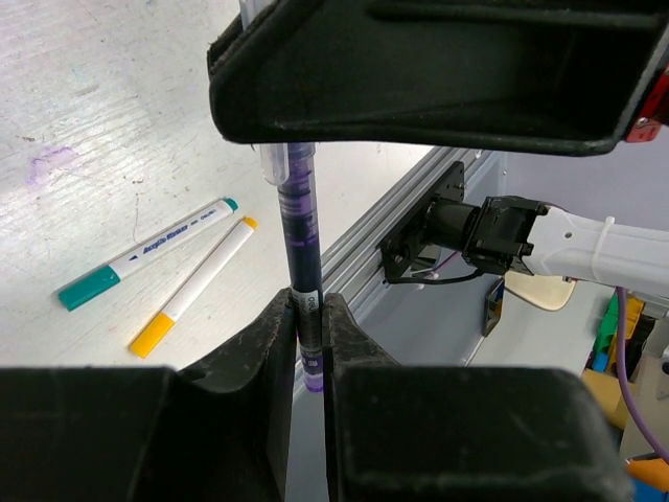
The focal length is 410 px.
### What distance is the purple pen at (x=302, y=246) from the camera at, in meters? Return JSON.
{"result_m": 0.115}

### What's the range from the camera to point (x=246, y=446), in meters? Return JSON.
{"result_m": 0.062}

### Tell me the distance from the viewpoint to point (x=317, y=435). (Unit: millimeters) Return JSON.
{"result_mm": 503}

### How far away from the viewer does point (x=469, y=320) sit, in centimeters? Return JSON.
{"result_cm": 87.4}

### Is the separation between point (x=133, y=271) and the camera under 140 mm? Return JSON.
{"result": false}

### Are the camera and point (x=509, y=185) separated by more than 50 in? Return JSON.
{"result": false}

